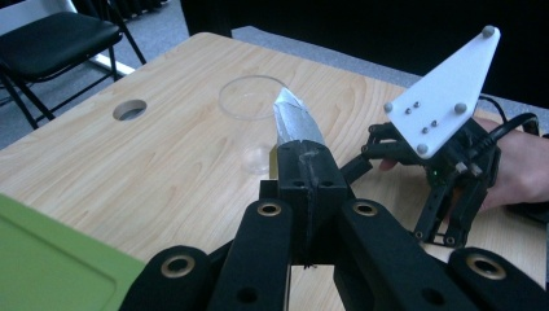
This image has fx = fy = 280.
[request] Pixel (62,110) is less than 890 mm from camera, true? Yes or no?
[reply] no
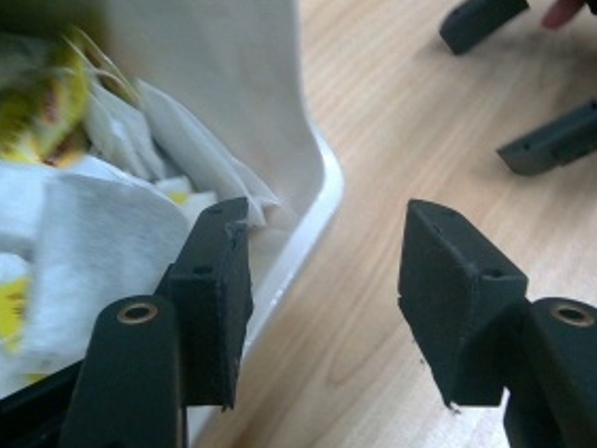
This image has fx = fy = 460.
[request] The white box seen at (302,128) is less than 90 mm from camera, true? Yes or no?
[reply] no
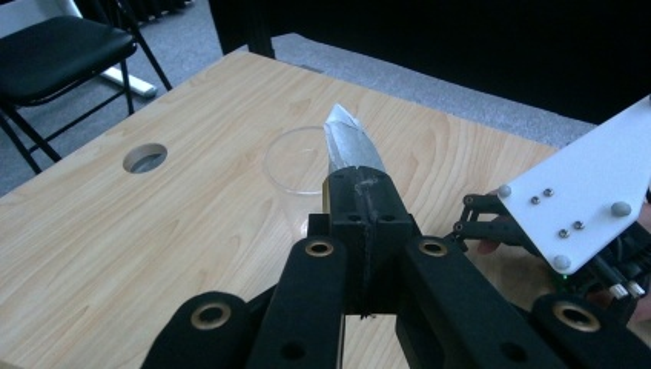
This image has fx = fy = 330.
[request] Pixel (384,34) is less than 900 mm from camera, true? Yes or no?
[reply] no
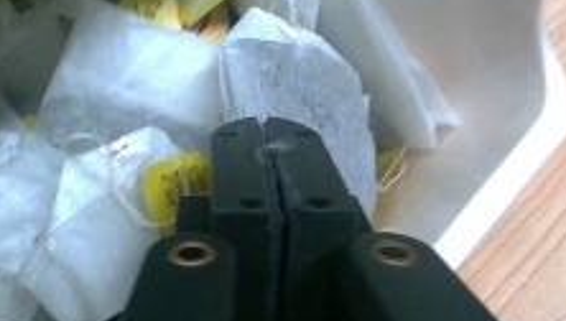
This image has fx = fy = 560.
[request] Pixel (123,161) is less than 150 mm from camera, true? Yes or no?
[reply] yes
